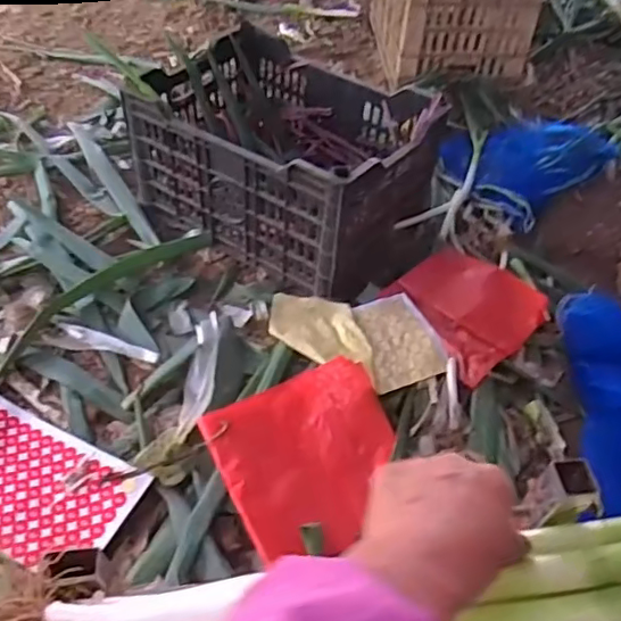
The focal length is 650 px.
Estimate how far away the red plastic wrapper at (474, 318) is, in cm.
105.2
